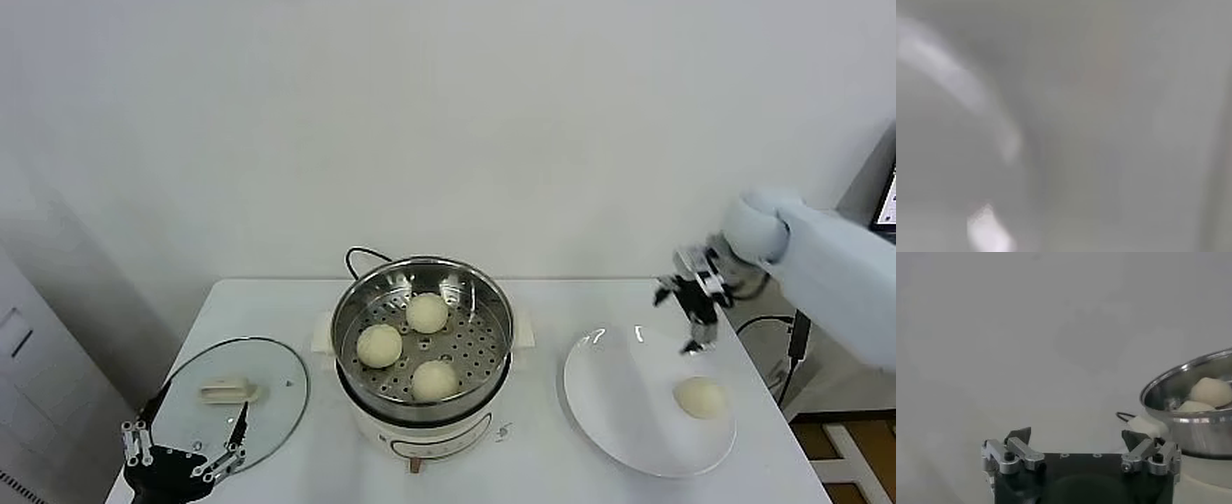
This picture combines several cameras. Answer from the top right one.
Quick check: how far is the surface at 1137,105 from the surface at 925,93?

18.9 centimeters.

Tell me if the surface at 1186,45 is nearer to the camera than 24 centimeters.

No.

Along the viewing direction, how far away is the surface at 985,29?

42.6 centimeters.

